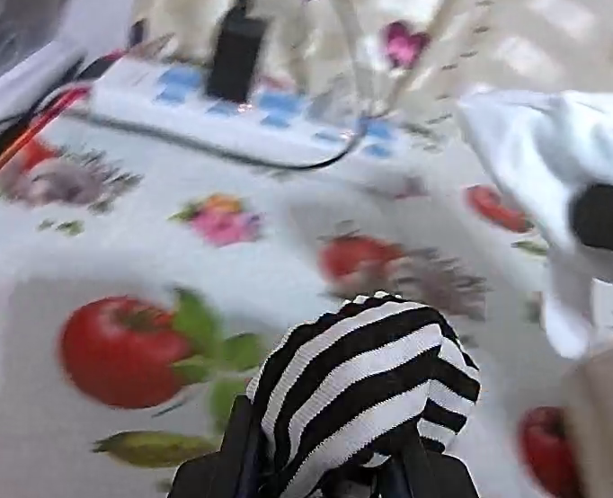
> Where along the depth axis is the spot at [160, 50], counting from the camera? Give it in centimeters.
52cm
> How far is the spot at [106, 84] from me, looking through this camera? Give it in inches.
15in
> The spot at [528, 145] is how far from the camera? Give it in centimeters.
15cm
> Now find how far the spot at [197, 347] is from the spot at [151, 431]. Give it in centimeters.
5cm
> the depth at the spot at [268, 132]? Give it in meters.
0.40m
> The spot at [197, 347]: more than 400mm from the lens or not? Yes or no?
no
